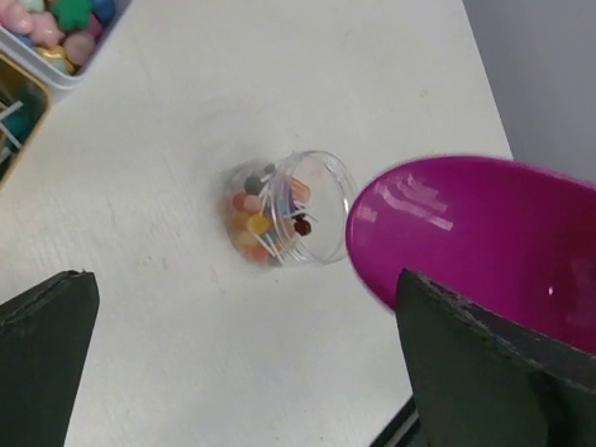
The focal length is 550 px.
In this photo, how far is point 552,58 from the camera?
78.8 cm

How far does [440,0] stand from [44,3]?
523mm

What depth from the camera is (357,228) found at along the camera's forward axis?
16.2cm

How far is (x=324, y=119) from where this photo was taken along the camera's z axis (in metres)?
0.505

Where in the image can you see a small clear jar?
(280,210)

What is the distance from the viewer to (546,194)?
17.2cm

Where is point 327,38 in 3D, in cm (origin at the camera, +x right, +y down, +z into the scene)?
(2.6, -17.5, 52.3)

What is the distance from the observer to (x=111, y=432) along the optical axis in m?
0.322

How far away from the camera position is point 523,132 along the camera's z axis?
84.8cm

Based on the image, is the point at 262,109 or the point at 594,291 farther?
the point at 262,109

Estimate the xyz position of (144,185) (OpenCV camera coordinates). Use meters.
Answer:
(-0.103, -0.025, 0.362)

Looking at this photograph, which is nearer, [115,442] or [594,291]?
[594,291]

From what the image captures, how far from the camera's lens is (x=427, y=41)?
656mm

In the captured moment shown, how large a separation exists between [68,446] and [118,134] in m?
0.192

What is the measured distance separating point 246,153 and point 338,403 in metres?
0.221

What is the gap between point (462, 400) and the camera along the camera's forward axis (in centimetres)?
10.5

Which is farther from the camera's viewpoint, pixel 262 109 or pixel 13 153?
pixel 262 109

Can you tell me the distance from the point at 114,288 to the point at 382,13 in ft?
1.403
